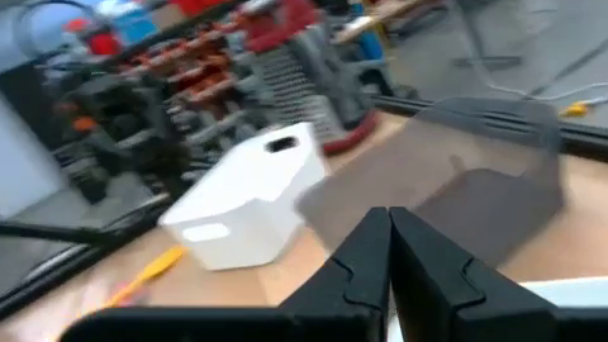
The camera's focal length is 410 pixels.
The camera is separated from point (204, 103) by 2299 mm.
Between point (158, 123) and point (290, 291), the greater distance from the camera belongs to point (158, 123).
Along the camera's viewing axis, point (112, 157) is 551 mm out.
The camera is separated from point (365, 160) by 375 mm.
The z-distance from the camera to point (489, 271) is 66 mm.
